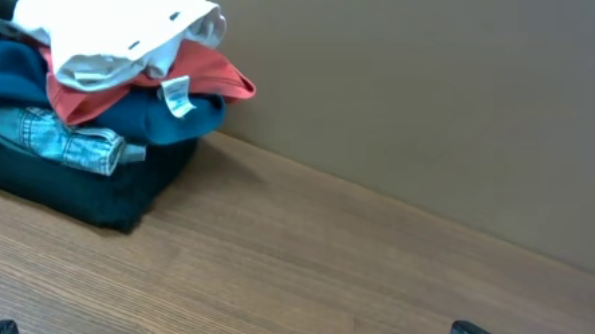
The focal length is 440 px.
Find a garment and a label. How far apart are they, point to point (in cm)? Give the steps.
Garment: pixel (107, 201), depth ≈ 37.4 cm
Label: pixel (176, 87), depth ≈ 41.3 cm
Offset in the image plane ≈ 11.9 cm
Depth offset = 41.3 - 37.4 = 3.9 cm
Total distance = √(offset in the image plane² + depth offset²) = √(11.9² + 3.9²) = 12.5 cm
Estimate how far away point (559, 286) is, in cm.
55.7
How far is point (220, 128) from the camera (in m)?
0.630
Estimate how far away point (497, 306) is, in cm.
47.0
